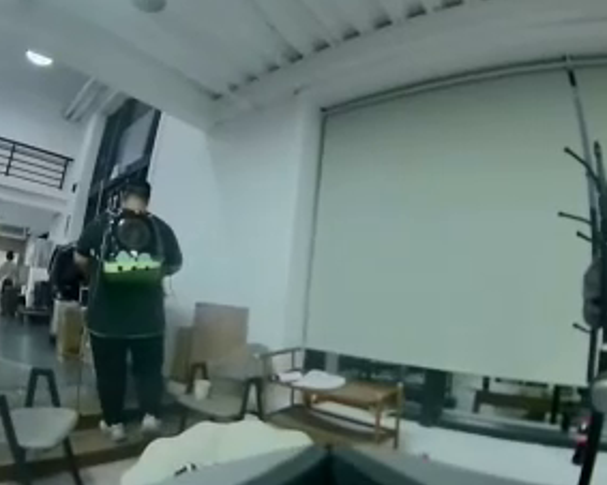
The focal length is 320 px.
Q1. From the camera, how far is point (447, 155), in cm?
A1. Roughly 181.5 cm.

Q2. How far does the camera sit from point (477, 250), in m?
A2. 1.611 m from the camera.

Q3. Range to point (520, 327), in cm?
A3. The camera is 139.9 cm from point (520, 327).

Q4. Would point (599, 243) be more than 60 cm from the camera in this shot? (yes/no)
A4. yes

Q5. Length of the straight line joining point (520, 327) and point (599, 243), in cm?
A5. 65.8 cm or so.

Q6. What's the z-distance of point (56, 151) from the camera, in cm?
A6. 475.2 cm from the camera.

